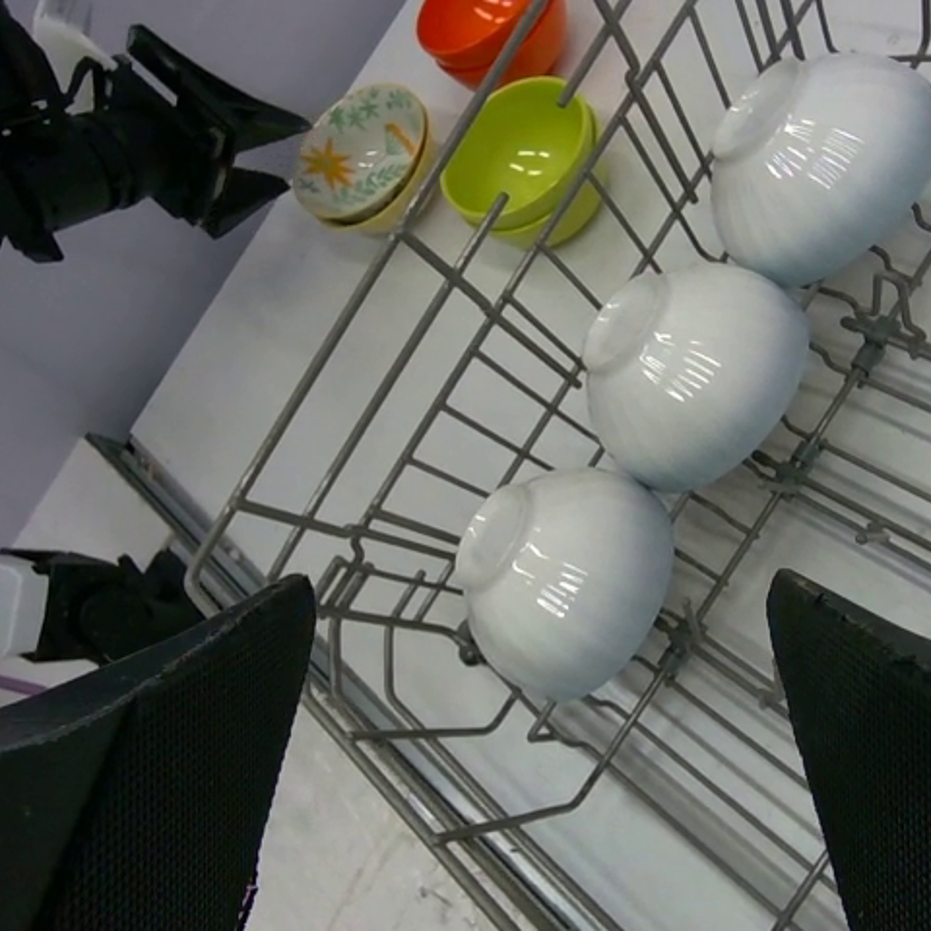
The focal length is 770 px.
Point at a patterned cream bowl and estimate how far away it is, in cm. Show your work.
Pixel: (359, 160)
Endpoints: (314, 212), (412, 92)
Span in pixels = √((412 - 314)² + (212 - 92)²) = 155 px
Actual span ≈ 12.0 cm
Depth = focal length × actual span / span in pixels = 770 × 12.0 / 155 = 59.6 cm
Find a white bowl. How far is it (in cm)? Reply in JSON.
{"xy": [833, 144], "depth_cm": 33.6}
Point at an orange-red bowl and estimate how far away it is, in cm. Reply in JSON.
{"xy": [536, 59], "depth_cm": 57.1}
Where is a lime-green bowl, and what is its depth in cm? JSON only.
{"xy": [526, 144], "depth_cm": 54.6}
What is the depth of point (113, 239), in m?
0.694
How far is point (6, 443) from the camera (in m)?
0.711
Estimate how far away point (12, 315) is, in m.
0.664
